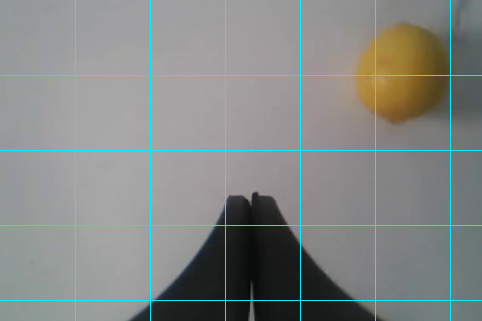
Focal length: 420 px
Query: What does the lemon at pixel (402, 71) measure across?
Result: about 5.4 centimetres
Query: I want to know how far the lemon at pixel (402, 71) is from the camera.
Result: about 24.3 centimetres
